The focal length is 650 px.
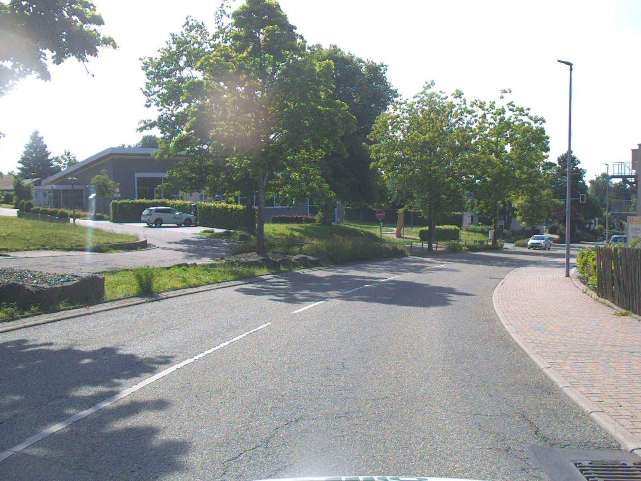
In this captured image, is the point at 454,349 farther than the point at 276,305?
No

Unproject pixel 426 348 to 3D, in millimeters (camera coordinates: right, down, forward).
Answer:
(1494, 1453, 9119)

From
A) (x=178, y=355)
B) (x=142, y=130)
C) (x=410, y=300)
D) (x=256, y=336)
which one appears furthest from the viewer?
(x=142, y=130)

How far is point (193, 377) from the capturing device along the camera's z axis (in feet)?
23.3

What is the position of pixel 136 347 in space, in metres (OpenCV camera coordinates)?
(-2.53, 1.41, 9.03)

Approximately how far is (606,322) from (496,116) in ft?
166

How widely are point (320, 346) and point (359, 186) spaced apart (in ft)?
166

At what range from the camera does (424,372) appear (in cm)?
747

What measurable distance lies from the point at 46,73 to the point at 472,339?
10687 mm

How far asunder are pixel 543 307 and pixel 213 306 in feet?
23.7

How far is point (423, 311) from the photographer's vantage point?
13626mm

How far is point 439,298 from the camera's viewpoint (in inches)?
646

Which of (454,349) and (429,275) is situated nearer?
(454,349)

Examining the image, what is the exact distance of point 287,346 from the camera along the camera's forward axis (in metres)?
9.17

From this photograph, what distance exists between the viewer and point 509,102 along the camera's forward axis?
5975 centimetres

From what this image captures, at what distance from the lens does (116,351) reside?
8735 millimetres

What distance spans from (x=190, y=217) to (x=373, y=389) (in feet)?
167

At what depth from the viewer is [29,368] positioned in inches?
300

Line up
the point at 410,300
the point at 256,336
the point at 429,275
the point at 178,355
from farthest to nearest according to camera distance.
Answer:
the point at 429,275
the point at 410,300
the point at 256,336
the point at 178,355

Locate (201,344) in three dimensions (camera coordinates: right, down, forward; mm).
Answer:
(-1696, 1417, 9313)

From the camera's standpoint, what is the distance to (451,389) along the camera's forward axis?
662 cm

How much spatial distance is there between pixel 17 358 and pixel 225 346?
2.62 metres
